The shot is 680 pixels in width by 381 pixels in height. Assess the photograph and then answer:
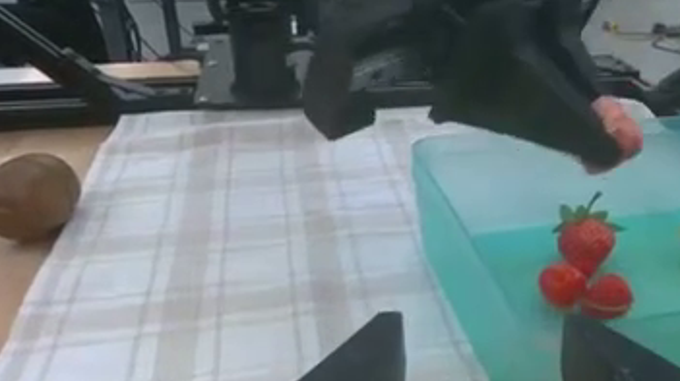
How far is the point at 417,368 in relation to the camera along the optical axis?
298 mm

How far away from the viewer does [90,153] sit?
21.52 inches

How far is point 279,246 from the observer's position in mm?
403

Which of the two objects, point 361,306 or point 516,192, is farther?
point 516,192

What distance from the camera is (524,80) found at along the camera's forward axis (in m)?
0.257

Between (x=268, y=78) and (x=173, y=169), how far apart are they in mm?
150

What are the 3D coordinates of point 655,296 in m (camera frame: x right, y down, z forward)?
(0.183, 0.061, 0.339)

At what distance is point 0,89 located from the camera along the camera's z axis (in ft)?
2.059

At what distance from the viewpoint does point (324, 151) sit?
52.3 cm

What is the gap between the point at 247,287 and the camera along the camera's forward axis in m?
0.367

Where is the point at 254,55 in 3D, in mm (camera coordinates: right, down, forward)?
(-75, -122, 599)

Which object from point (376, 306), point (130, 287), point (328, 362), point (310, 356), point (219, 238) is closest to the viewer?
point (328, 362)

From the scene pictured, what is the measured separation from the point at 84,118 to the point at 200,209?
0.213 metres

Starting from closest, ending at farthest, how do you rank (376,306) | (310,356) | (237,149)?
(310,356), (376,306), (237,149)

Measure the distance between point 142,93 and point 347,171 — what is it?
22.6 cm

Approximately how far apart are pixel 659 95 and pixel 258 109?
381 millimetres

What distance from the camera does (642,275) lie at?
1.174 ft

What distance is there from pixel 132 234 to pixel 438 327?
21.3cm

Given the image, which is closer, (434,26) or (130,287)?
(434,26)

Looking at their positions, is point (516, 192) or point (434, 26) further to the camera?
point (516, 192)

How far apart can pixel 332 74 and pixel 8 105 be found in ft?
1.522

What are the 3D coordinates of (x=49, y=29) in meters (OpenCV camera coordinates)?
(-0.811, -0.448, 1.936)

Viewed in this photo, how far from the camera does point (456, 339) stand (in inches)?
12.39
